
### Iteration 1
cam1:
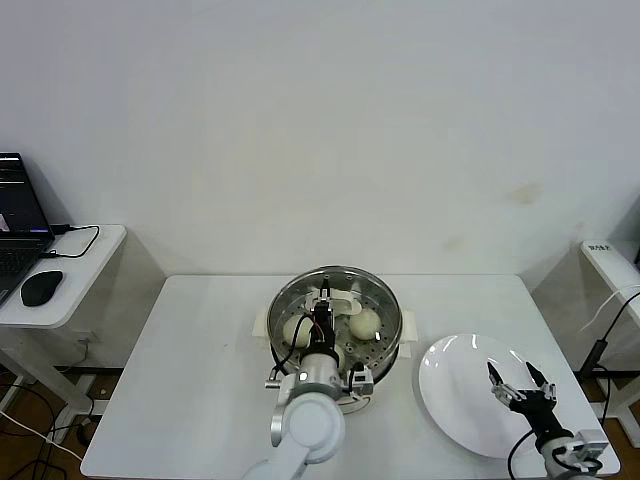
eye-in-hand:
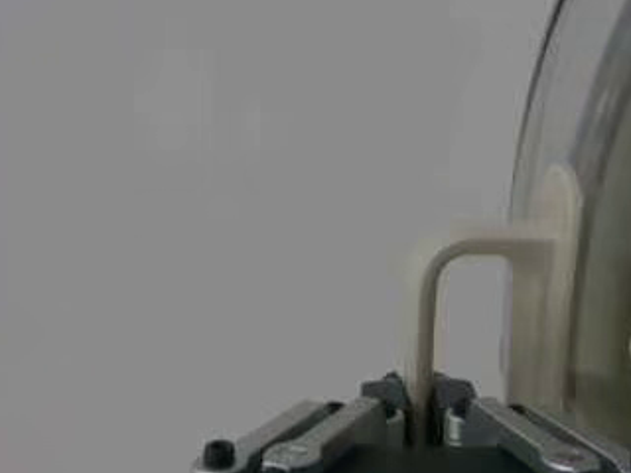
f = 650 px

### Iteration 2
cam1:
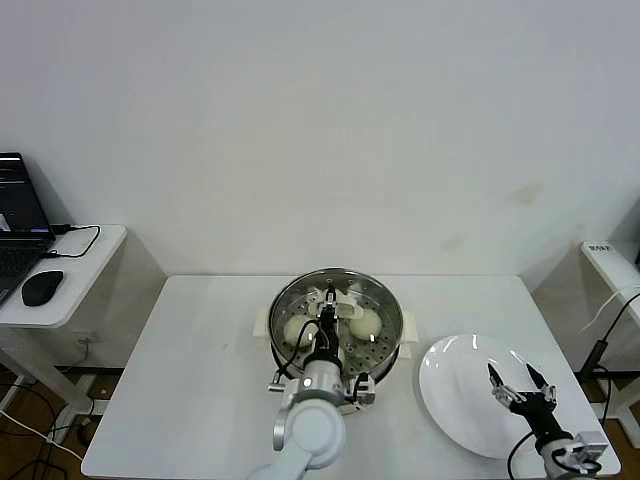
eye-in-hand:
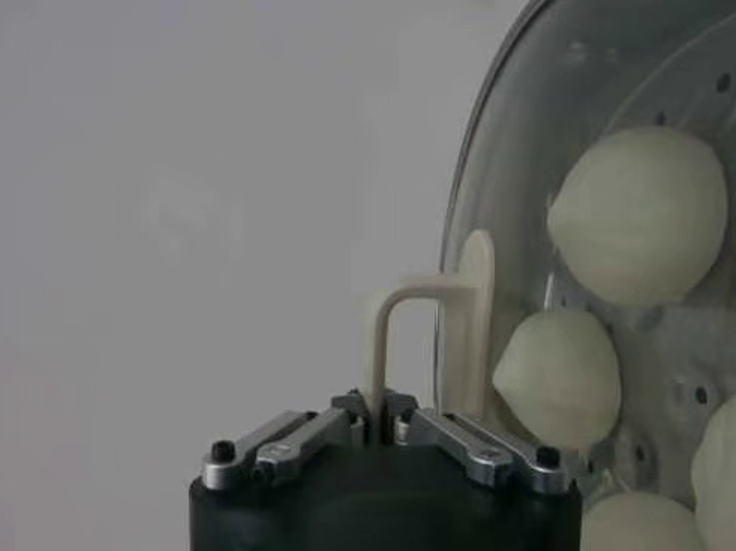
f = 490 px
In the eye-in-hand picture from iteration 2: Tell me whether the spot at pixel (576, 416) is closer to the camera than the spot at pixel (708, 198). No
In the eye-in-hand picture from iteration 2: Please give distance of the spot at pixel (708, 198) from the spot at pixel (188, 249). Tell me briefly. I'd say 15.7in.
